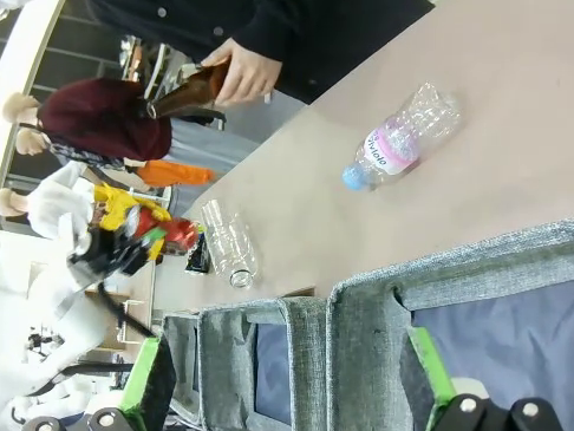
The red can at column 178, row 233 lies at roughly 0.771 m from the camera.
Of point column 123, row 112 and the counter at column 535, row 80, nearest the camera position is the counter at column 535, row 80.
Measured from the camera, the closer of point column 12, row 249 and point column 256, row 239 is point column 256, row 239.
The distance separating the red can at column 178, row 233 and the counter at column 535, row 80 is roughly 0.627 m.
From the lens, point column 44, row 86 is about 3.808 m away.
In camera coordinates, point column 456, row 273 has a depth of 0.378 m.
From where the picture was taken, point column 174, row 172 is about 2.485 m away.
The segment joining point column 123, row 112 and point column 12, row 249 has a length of 4.005 m.
